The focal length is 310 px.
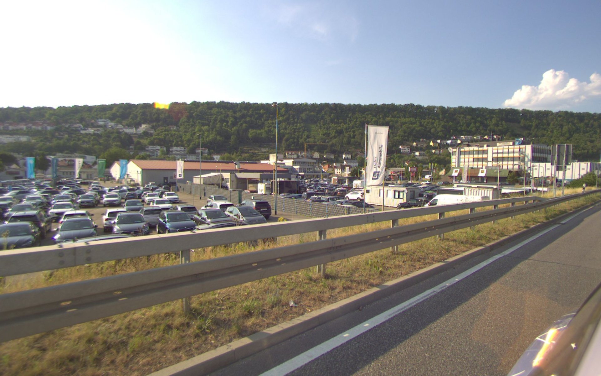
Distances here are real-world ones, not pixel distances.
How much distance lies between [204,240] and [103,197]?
1299 inches

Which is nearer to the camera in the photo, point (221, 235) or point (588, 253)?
point (588, 253)

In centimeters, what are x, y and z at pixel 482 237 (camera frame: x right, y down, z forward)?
(438, 121, 733)

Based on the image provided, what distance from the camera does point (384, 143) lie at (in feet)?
70.2

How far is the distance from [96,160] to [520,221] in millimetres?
74493

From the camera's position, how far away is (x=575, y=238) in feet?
26.4

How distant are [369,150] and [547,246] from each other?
14.6 metres

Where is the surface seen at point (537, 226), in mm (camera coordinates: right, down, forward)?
(7527, 1266, 9692)

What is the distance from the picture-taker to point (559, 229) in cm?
971

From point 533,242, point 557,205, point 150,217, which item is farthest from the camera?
point 150,217

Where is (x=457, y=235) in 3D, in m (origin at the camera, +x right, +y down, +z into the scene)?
(3.82, 1.16, 7.39)

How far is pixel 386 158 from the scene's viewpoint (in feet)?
70.5

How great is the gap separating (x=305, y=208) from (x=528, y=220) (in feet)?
76.5

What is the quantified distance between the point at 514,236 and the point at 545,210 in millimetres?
8347

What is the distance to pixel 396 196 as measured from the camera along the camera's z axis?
41624mm

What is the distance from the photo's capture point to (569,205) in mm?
16852

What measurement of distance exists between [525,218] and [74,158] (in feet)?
250

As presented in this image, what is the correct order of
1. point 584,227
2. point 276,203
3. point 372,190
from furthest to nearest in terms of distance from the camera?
point 372,190 > point 276,203 > point 584,227

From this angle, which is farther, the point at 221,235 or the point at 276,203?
the point at 276,203

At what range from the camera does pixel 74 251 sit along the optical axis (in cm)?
1055

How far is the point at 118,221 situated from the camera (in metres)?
17.7

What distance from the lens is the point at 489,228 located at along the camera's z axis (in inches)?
334

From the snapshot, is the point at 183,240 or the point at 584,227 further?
the point at 183,240
